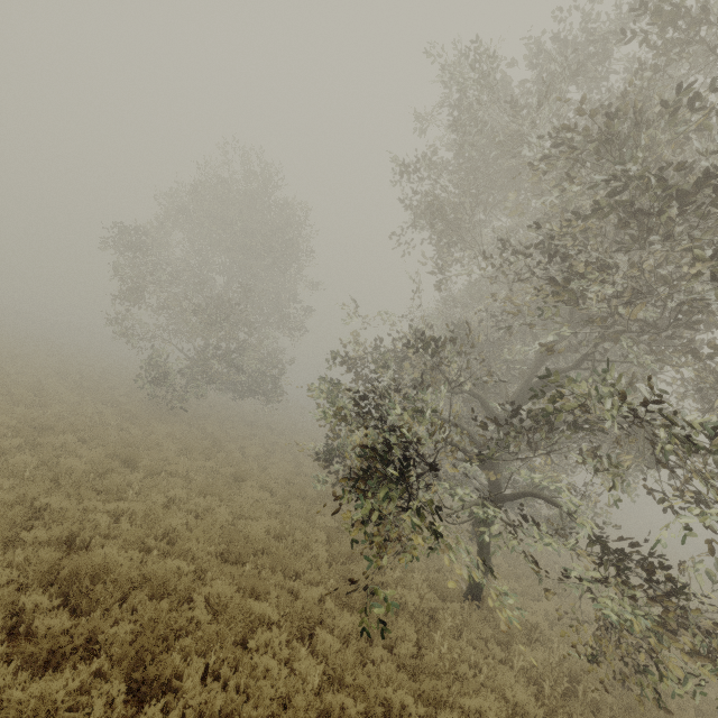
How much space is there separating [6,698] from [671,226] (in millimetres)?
10164

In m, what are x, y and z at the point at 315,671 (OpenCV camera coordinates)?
(-0.69, 5.00, 5.75)

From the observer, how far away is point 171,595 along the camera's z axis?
21.7ft

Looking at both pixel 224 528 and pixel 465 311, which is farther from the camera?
pixel 465 311

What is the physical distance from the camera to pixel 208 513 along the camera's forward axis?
944 cm

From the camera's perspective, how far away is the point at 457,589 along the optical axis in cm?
970

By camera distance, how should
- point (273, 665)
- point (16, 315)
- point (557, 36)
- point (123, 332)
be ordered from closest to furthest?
point (273, 665)
point (557, 36)
point (123, 332)
point (16, 315)

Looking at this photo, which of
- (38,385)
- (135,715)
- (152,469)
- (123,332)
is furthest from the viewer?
(123,332)

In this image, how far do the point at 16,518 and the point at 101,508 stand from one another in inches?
60.0

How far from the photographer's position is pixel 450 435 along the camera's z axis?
6617 mm

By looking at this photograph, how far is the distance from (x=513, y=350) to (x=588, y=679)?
25.4 feet

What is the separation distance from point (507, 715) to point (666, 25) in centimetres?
1157

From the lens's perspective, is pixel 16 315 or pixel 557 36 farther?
pixel 16 315

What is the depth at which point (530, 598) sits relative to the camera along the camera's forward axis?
11445 mm

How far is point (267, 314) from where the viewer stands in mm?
26250

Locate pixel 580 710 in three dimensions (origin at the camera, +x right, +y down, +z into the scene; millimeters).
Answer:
(4364, 6927, 7070)

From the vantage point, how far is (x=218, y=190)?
2241cm

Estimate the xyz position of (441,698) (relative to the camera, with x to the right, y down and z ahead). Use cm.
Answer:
(136, 560, 593)

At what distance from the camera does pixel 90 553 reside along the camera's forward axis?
7008 millimetres

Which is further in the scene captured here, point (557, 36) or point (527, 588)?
point (527, 588)

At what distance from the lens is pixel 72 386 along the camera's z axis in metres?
19.2
